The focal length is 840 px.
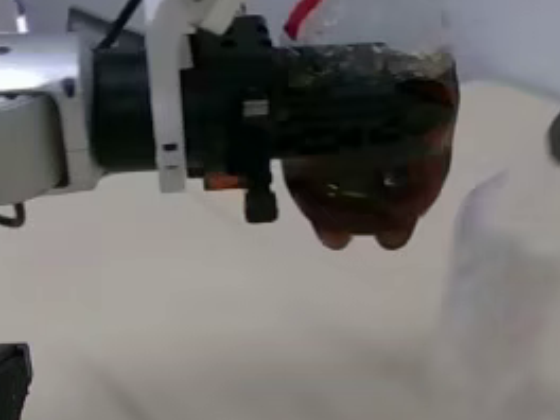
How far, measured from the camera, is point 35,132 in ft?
1.011

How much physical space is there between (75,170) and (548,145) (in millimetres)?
447

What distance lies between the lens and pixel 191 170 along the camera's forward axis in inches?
12.88

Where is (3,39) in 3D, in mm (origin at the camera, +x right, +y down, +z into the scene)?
(-107, -65, 319)

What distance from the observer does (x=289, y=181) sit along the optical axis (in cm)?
33.7

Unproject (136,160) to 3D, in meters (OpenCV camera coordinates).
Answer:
(-0.056, -0.019, 0.324)

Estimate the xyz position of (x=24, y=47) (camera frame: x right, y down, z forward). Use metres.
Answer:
(-0.097, -0.061, 0.316)

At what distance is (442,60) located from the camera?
0.329 meters

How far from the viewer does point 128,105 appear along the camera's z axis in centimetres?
31.2

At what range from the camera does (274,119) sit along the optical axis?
315mm

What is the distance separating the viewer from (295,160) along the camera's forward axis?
32.5 centimetres

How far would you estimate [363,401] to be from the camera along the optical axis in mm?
400

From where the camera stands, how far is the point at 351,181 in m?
0.333
